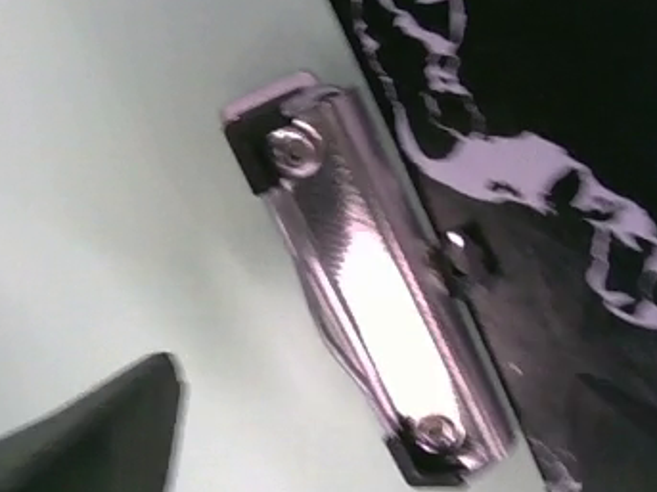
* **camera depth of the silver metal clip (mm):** 161
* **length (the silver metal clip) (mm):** 98
